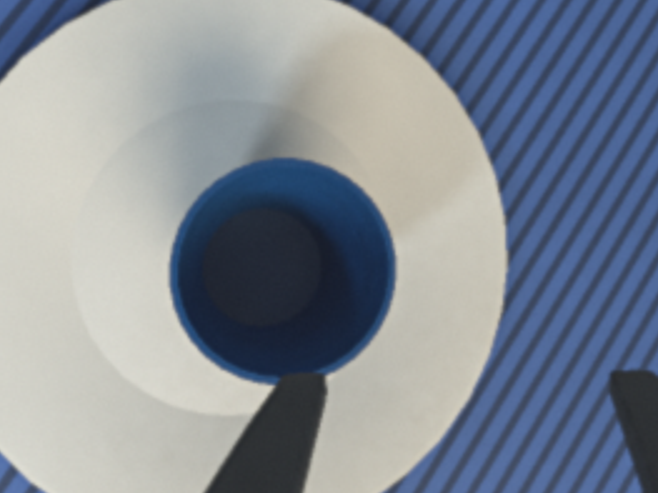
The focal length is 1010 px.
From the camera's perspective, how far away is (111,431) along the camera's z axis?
44.8 cm

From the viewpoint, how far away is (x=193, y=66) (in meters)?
0.455

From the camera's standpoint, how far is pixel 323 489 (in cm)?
45.8

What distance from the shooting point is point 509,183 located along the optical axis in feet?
1.604

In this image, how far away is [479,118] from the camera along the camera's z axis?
1.596ft

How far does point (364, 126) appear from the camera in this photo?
0.469 metres

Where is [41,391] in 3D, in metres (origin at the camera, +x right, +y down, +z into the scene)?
(-0.117, 0.059, 0.442)

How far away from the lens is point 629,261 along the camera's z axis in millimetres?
499

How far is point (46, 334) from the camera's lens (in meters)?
0.446
